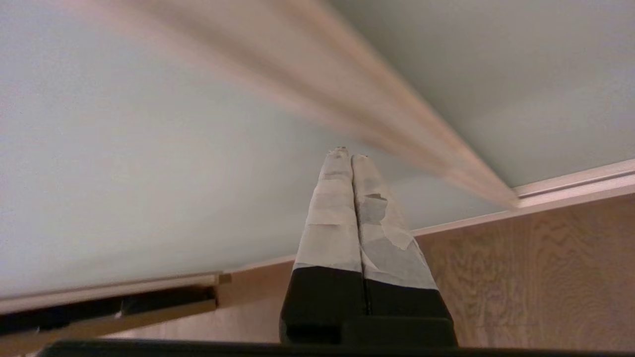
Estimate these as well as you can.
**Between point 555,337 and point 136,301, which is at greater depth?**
point 136,301

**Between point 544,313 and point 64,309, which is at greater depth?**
point 64,309

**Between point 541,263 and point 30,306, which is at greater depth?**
point 30,306

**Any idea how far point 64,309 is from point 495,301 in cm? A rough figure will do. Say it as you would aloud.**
one hundred nine centimetres

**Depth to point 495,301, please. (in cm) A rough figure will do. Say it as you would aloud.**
sixty-eight centimetres

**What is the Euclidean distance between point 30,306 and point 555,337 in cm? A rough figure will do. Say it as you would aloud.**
one hundred sixteen centimetres

